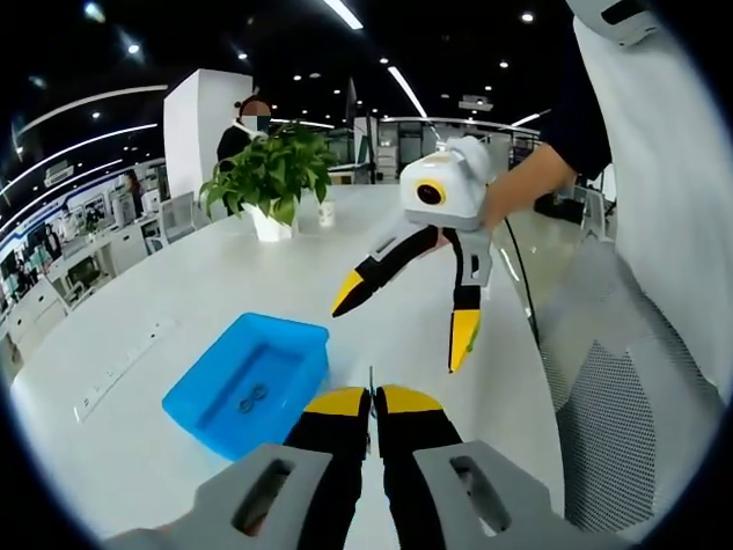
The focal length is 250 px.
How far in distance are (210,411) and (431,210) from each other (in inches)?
12.23

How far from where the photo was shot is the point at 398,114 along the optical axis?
4.91 metres

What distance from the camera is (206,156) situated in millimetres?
2308

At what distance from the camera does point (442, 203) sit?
0.20 meters

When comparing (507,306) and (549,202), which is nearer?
(507,306)

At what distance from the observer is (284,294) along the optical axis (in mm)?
418

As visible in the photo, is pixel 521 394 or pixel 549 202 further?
pixel 549 202

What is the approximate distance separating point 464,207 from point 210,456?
0.34m

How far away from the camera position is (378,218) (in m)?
0.84

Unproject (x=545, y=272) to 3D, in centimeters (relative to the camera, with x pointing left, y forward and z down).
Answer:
(-180.1, 197.9, -2.8)

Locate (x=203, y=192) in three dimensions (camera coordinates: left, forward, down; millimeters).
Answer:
(445, 531, -224)

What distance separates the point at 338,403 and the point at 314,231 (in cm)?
69.5

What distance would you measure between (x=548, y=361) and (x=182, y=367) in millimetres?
499

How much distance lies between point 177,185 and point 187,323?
3.44 m

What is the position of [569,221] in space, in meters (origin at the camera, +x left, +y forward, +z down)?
(-4.182, 3.684, -1.118)

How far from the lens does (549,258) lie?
2.24 meters

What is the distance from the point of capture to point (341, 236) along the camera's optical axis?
679 mm

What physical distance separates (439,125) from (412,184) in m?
6.15

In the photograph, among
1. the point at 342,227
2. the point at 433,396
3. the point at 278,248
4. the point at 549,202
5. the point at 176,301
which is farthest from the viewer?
the point at 549,202

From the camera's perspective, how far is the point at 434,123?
193.95 inches

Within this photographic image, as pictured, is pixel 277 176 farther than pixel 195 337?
Yes

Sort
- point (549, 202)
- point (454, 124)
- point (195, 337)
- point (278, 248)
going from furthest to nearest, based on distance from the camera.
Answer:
point (454, 124) → point (549, 202) → point (278, 248) → point (195, 337)

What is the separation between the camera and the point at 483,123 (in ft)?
14.94
